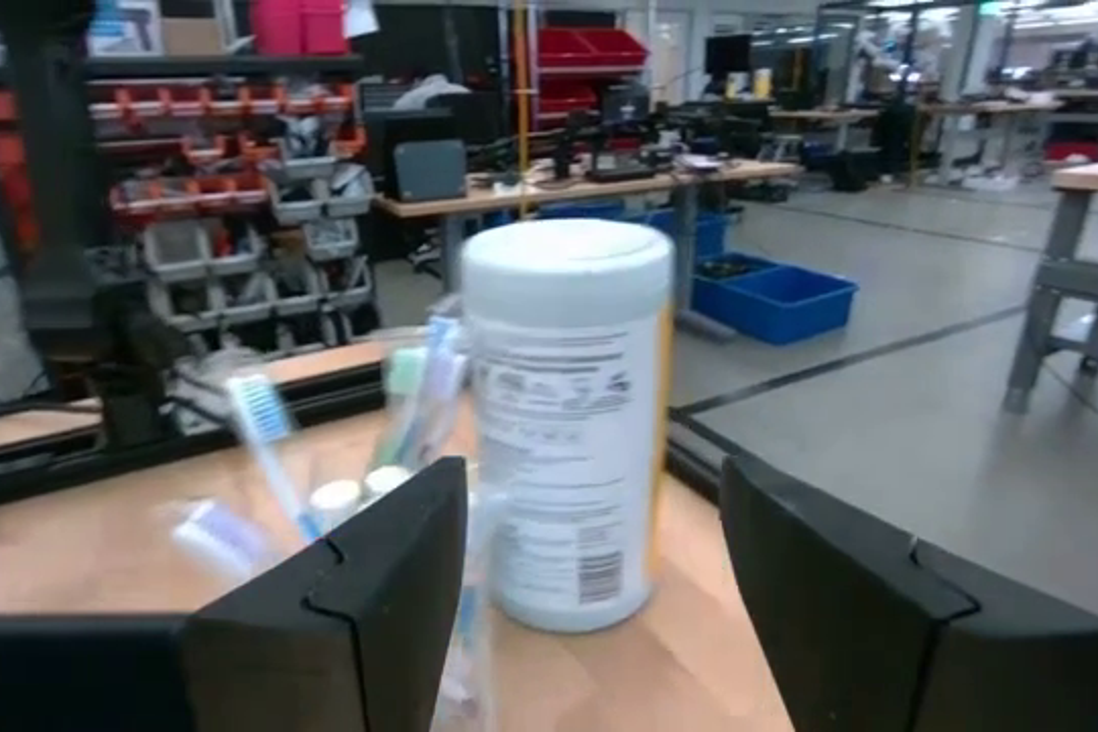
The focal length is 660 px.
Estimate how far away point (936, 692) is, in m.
0.06
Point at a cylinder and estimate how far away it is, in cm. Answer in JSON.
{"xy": [564, 281], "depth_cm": 28.5}
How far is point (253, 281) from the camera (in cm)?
205.8
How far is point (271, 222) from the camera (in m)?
2.06
